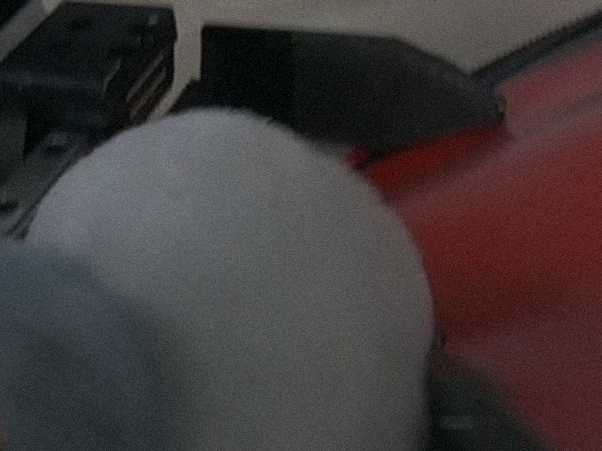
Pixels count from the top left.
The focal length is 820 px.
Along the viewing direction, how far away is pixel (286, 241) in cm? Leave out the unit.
7.1

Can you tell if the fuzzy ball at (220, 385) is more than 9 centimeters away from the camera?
no

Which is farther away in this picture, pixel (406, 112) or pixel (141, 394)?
pixel (406, 112)

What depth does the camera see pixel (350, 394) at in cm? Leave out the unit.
7.0

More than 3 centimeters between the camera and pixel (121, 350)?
yes

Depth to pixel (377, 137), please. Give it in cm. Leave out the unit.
19.5

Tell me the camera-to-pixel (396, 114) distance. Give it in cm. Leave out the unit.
19.1

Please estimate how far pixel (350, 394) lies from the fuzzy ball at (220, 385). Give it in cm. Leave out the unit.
1.2

